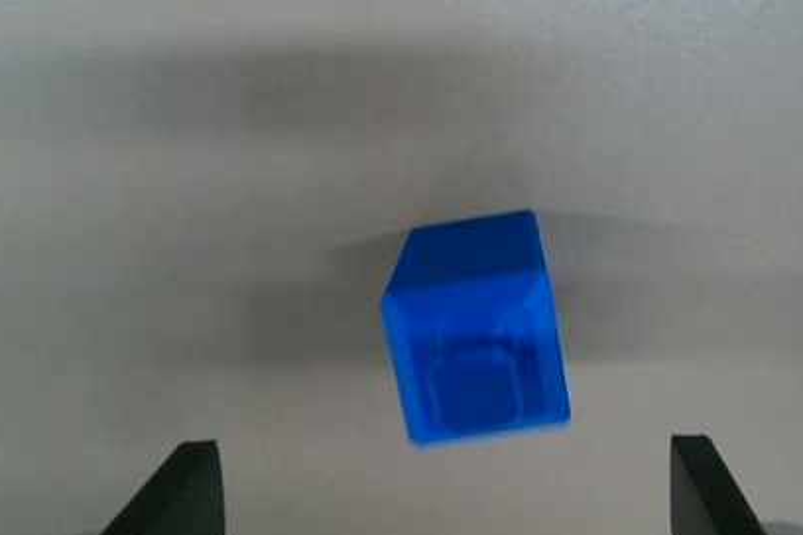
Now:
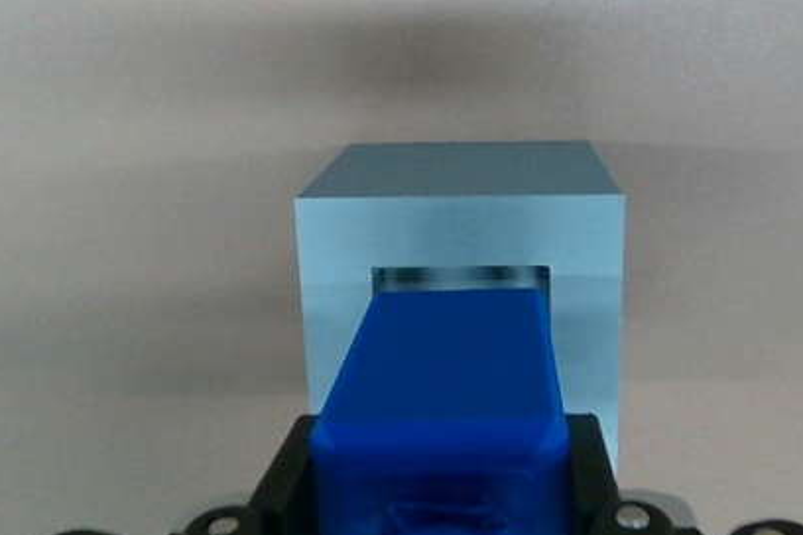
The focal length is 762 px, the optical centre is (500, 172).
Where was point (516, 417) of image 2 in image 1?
moved
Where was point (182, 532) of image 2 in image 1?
on the gripper
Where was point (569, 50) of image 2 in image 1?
out of view
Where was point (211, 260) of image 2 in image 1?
out of view
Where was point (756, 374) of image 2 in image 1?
out of view
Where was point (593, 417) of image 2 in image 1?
on the gripper
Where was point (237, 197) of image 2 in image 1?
out of view
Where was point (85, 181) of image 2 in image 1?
out of view
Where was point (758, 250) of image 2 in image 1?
out of view
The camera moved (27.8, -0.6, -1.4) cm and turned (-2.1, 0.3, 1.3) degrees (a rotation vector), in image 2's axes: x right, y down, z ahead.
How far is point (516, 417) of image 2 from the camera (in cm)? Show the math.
In image 1: it moved, so can't triangulate
Depth by eye ≈ 13.7 cm
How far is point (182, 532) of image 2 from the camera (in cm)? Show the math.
In image 1: it moves with the camera, so can't triangulate
Depth by eye ≈ 10.5 cm
